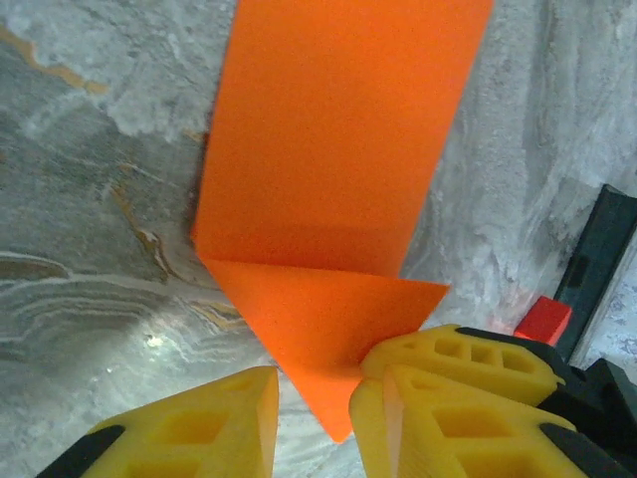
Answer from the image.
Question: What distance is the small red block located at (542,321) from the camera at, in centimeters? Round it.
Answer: 37

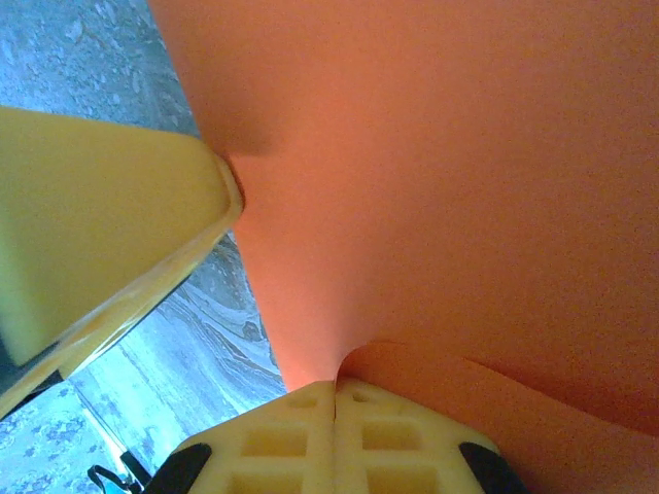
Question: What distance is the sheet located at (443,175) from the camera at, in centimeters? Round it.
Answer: 6

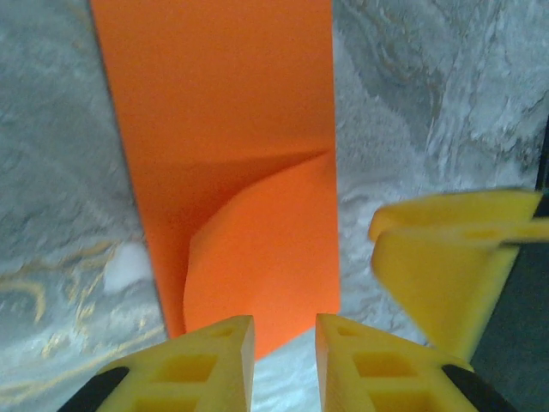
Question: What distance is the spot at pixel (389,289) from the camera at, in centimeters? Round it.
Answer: 10

